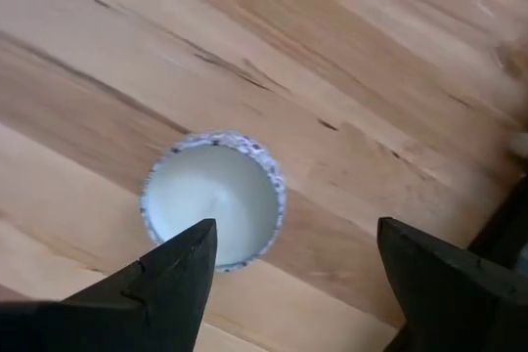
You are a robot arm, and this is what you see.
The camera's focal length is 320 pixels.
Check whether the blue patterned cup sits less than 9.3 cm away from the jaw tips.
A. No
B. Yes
B

